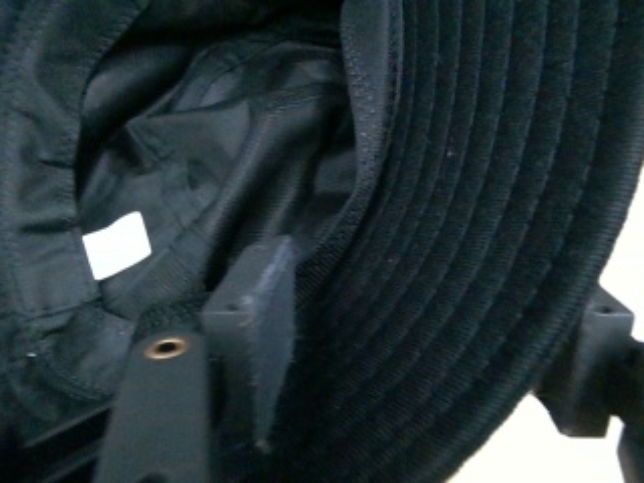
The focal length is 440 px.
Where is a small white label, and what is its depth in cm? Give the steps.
Pixel: (117, 244)
Edges: (89, 260), (145, 232)
Span in the image = √((145 - 89)² + (260 - 232)²) = 63 px
Actual span ≈ 2.7 cm
Distance = focal length · actual span / span in the image = 440 · 2.7 / 63 = 18.9 cm
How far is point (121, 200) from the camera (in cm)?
20.2
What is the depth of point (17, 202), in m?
0.18
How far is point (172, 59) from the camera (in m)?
0.21
